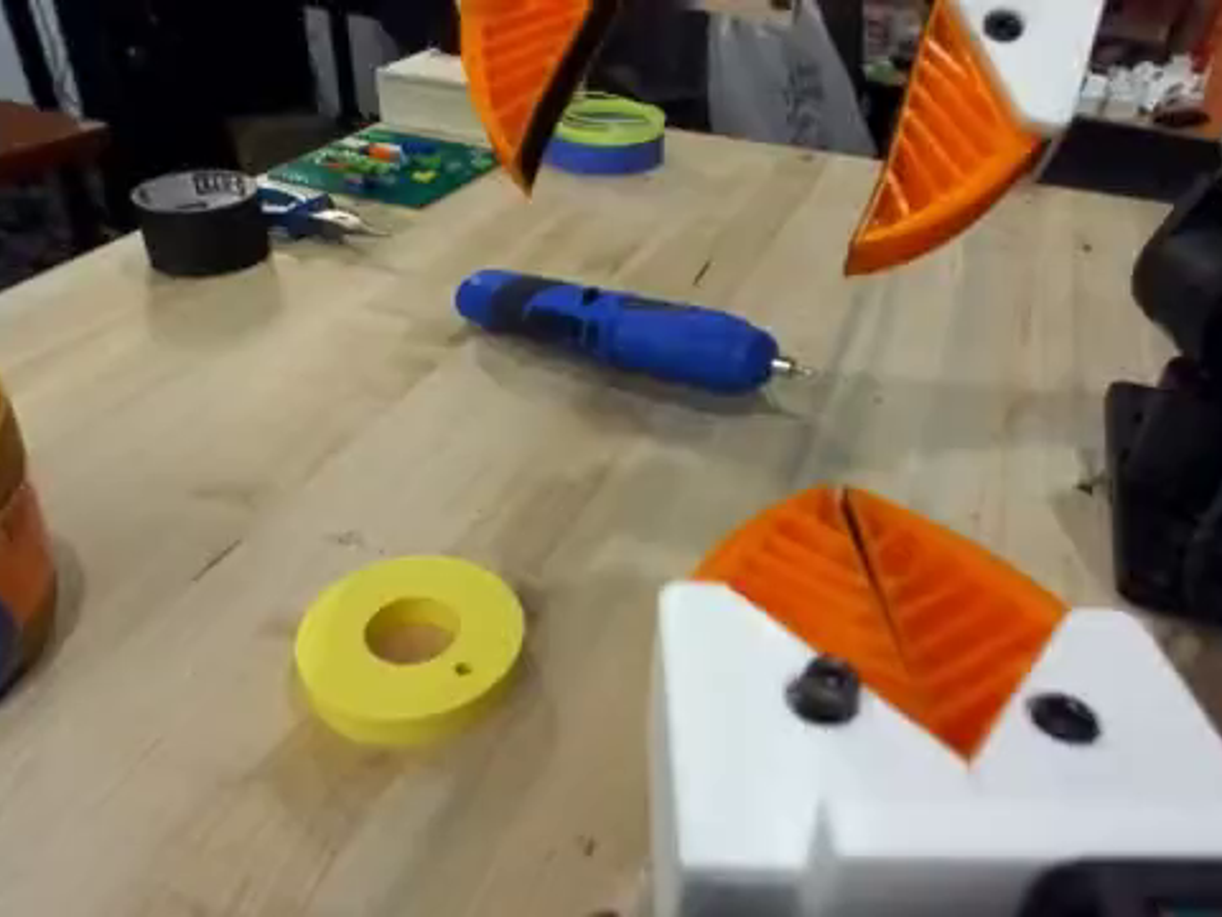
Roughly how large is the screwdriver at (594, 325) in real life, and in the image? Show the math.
Actual size: about 21.9 cm
Opposite edges: (454, 296), (795, 368)
Size in pixels = sqrt((795 - 454)^2 + (368 - 296)^2) = 349 px
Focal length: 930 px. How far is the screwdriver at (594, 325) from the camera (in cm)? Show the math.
Depth = focal length * actual size / size in pixels = 930 * 21.9 / 349 = 58.4 cm
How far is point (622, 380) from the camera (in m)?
0.561
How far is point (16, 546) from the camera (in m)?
0.338
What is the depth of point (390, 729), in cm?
33.6
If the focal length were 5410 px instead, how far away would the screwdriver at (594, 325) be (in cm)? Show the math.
Depth = focal length * actual size / size in pixels = 5410 * 21.9 / 349 = 339.5 cm
